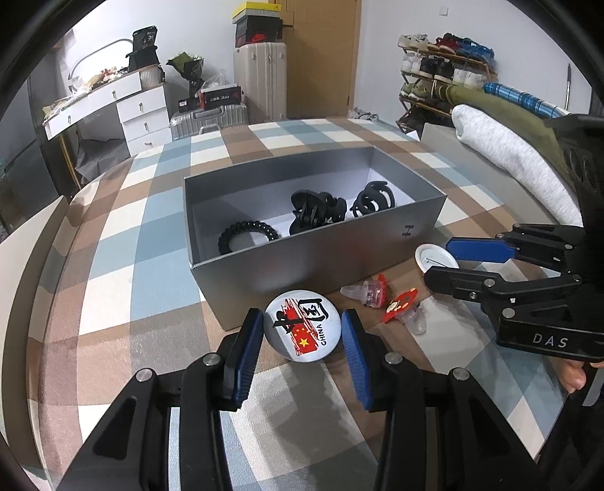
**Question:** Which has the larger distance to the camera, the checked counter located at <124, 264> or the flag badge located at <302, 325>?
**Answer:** checked counter

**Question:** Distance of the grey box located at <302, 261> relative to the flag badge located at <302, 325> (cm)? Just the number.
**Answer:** 3.4

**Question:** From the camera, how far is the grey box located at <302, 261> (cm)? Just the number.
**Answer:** 12.6

